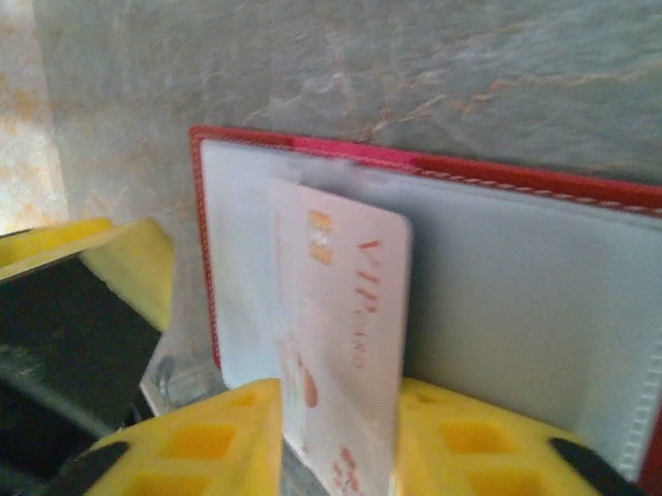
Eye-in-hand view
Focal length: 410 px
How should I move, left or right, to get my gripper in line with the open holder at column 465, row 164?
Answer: Right.
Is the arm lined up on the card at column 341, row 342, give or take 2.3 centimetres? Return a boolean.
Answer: True
